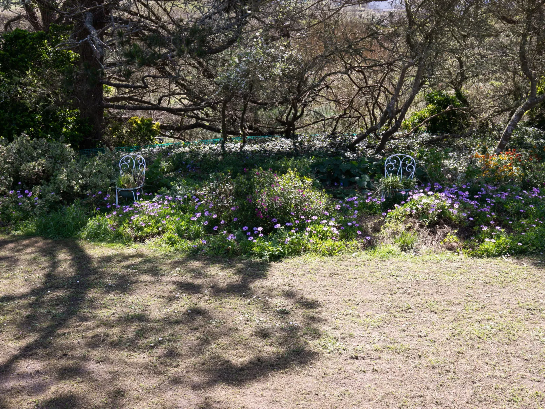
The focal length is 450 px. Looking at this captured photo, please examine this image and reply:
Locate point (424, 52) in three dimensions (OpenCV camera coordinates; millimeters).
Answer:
(2456, -2459, 7254)

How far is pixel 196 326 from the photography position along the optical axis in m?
3.20

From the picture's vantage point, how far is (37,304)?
3547 mm

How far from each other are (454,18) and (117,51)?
18.5ft

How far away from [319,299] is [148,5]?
8.15 metres

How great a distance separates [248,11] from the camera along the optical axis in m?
7.37

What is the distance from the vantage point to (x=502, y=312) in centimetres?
337

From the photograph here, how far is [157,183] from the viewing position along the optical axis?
662 cm

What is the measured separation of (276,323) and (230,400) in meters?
0.86

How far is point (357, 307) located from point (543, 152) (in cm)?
690

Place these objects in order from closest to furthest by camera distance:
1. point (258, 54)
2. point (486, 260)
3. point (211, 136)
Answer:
1. point (486, 260)
2. point (258, 54)
3. point (211, 136)

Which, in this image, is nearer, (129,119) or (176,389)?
(176,389)

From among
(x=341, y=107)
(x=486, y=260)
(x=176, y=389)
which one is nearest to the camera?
(x=176, y=389)

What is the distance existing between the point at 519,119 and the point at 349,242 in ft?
17.3

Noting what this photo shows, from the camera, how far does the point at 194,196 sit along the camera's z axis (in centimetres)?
578

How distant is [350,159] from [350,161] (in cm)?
18

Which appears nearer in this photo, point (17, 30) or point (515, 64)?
point (17, 30)

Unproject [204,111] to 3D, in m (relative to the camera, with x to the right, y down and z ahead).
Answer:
(-1.61, -2.22, 10.71)

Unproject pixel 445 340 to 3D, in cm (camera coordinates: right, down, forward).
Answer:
(115, 91, 299)

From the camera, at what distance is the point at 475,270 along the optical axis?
414 centimetres

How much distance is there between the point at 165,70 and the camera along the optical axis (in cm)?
884

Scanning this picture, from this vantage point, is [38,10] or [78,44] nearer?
[78,44]

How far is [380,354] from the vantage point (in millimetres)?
2842
